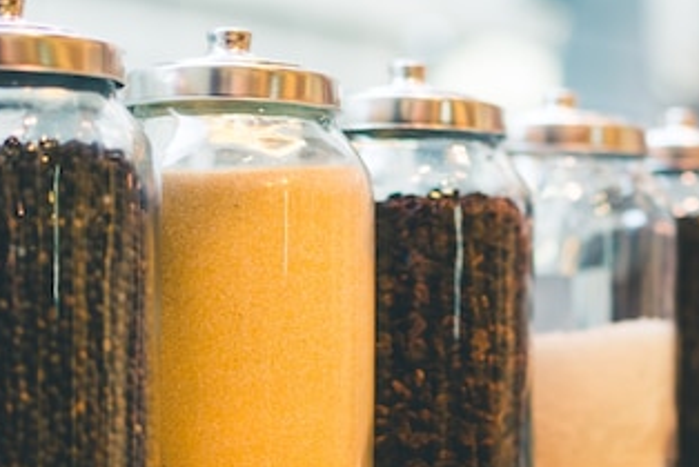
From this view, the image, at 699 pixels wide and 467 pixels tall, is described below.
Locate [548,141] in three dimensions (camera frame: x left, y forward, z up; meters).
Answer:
(-0.14, 1.18, 0.06)

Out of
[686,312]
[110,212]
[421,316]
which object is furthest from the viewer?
[686,312]

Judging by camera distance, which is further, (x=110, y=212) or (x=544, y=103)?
(x=544, y=103)

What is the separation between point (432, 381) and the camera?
101cm

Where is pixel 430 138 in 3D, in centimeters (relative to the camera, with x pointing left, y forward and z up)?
(-5, 105, 6)

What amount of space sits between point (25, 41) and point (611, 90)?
3.20 metres

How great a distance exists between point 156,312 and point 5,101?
13 centimetres

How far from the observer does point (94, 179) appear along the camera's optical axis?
82 centimetres

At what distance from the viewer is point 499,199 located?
3.41ft

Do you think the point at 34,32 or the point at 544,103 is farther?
the point at 544,103

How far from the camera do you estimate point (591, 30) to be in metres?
3.83

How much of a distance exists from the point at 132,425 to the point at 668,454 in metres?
0.47

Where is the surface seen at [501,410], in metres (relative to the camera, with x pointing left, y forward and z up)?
(-0.09, 1.03, -0.11)

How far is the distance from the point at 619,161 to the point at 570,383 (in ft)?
0.57

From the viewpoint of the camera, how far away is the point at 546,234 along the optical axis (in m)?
1.18

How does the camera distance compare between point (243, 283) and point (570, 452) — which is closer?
point (243, 283)

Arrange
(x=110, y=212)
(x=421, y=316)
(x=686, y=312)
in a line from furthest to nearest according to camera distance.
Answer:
(x=686, y=312) > (x=421, y=316) > (x=110, y=212)

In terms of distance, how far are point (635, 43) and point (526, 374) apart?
2980 mm

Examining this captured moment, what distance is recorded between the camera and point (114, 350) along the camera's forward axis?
825 millimetres

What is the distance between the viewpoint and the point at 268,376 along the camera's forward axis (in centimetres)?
91

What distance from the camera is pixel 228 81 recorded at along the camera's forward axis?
928 mm

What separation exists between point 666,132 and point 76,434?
65cm

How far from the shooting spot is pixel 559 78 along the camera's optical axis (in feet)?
12.1
